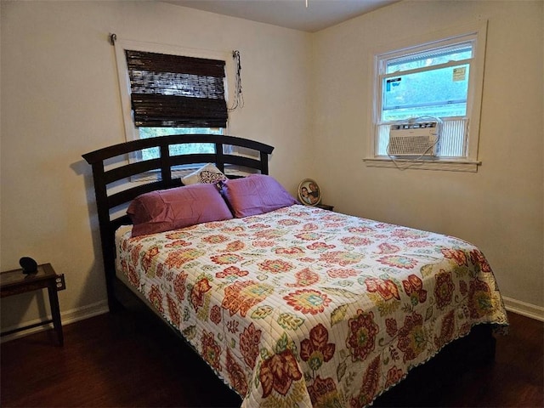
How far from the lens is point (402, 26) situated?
9.80 feet

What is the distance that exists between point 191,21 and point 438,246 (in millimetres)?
2670

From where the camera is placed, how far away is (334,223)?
2.56 metres

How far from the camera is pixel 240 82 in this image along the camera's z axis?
335 centimetres

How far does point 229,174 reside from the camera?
3.39 metres

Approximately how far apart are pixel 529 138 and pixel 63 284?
3373mm

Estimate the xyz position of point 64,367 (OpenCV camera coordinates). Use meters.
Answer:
(-1.28, 1.01, 2.12)

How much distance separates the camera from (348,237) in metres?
2.19

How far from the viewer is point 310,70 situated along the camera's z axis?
3887mm

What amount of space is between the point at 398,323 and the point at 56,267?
245 centimetres

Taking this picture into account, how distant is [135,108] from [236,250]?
1577 mm

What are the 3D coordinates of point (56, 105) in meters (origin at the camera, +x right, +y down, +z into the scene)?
(-1.54, -0.70, 2.47)

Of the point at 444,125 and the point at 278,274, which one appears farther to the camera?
the point at 444,125

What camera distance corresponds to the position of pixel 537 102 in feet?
7.58

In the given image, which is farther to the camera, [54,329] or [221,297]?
[54,329]

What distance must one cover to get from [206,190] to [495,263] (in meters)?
2.33

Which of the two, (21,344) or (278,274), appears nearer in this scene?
(278,274)

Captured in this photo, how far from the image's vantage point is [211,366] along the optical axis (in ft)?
4.99

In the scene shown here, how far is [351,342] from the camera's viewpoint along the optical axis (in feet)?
4.37

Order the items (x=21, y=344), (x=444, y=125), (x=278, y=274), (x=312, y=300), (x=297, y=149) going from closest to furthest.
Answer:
(x=312, y=300), (x=278, y=274), (x=21, y=344), (x=444, y=125), (x=297, y=149)

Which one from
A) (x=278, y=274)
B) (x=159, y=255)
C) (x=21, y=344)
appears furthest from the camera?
(x=21, y=344)

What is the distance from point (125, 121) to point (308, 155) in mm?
2040

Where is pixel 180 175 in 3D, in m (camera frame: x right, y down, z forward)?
(-0.82, -0.26, 3.09)
